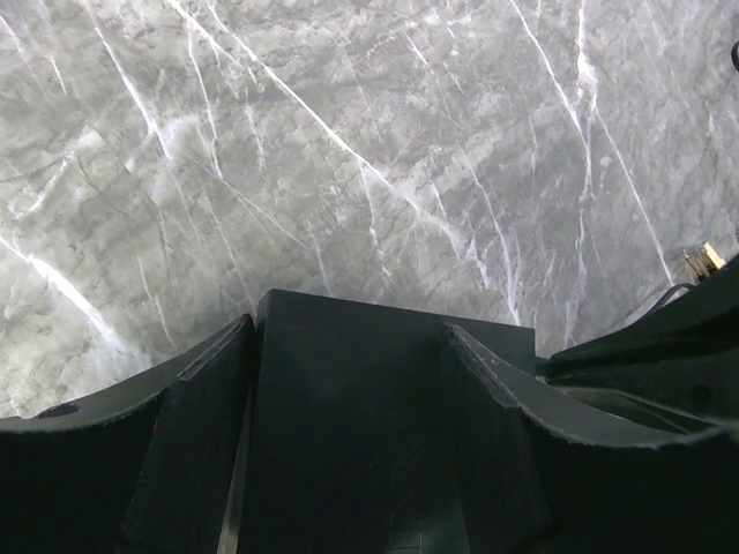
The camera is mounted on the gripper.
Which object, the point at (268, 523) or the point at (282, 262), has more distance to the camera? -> point at (282, 262)
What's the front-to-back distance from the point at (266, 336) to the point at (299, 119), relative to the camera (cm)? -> 4.1
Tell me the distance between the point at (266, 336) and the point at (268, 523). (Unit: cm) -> 5.4
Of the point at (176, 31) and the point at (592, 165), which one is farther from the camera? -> point at (592, 165)
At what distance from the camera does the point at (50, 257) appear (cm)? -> 13.8
